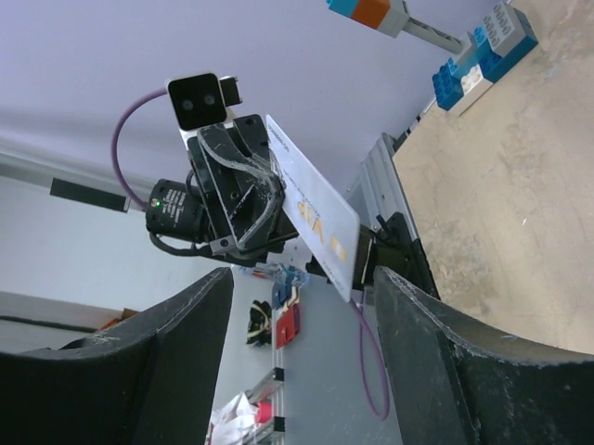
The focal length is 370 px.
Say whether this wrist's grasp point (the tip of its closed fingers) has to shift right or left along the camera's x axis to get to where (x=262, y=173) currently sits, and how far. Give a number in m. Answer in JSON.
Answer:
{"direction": "left", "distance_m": 0.022}

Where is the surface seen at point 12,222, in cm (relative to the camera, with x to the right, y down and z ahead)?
(-183.3, -3.3, 226.5)

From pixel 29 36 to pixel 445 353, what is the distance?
27.83 inches

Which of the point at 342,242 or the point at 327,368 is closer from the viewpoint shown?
the point at 342,242

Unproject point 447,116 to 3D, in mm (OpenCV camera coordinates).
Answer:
(216, -168, 546)

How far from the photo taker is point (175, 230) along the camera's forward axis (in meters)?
0.34

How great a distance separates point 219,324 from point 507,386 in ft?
0.30

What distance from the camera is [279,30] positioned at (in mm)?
547

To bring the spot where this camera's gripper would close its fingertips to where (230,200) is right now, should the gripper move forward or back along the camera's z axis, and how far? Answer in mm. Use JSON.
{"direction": "forward", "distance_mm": 112}

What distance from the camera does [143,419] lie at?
2.72 inches

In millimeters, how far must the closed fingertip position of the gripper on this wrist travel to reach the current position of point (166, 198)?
229

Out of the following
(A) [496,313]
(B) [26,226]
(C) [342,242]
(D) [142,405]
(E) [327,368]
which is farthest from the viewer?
(B) [26,226]

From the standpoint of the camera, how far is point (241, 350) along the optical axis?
2550mm

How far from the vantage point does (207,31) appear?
542 mm

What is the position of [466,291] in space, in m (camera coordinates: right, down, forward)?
(0.193, 0.076, 0.433)

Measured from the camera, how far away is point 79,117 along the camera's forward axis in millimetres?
634

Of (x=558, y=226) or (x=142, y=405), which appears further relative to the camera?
(x=558, y=226)

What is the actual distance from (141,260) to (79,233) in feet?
1.42

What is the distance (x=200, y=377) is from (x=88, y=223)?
108.91 inches

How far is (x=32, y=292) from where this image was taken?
84.14 inches

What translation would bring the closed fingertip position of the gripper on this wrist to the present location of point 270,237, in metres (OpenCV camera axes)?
(-0.022, -0.011, 0.102)

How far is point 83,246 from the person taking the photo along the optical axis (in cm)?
238.2

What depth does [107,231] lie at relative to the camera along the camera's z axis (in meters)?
2.50

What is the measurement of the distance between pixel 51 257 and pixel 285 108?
2.28 meters

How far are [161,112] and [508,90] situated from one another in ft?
1.76

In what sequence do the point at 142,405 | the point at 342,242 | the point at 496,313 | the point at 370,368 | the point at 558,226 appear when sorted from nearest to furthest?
the point at 142,405, the point at 342,242, the point at 558,226, the point at 496,313, the point at 370,368
